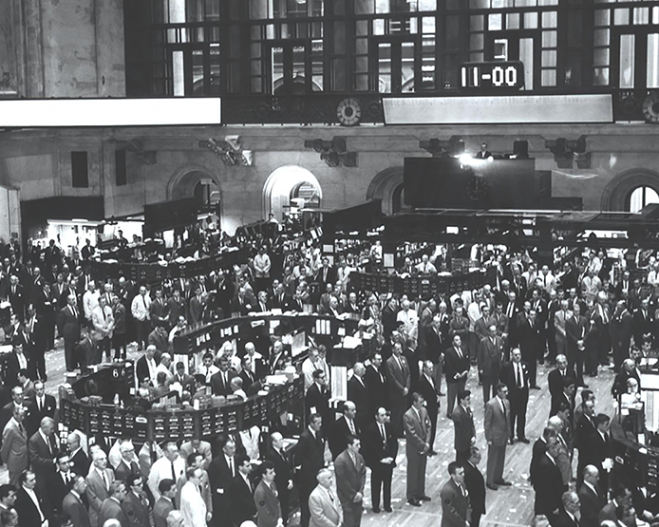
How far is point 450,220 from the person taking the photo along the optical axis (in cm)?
2270

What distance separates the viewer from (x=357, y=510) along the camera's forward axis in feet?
38.3

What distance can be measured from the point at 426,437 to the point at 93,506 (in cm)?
421

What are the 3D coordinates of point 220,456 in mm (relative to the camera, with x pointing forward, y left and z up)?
(11654, 1166, -2068)

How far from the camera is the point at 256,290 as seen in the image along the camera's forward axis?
25.0m

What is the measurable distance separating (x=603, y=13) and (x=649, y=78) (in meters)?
2.49

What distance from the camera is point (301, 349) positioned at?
62.4ft

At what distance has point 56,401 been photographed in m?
16.5

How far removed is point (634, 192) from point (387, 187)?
804cm

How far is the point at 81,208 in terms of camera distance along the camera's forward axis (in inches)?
1470

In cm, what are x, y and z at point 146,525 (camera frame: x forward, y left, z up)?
(1079, 182, -260)

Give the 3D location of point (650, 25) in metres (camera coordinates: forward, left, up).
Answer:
(33.44, -9.84, 7.30)

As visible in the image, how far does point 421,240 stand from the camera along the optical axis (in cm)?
2282

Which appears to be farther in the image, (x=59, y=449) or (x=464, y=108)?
(x=464, y=108)

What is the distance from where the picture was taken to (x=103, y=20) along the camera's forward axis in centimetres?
3787

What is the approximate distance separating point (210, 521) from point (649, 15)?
2660 cm

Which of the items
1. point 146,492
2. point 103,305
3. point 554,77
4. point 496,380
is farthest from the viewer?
point 554,77

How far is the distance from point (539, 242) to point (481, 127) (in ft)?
43.6

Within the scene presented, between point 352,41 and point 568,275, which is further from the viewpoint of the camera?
point 352,41

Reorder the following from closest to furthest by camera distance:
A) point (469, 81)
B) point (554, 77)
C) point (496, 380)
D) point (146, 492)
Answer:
point (146, 492)
point (496, 380)
point (469, 81)
point (554, 77)

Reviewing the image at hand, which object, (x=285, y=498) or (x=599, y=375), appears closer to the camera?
(x=285, y=498)

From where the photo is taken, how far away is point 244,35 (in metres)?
37.4

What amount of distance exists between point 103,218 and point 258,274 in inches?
491
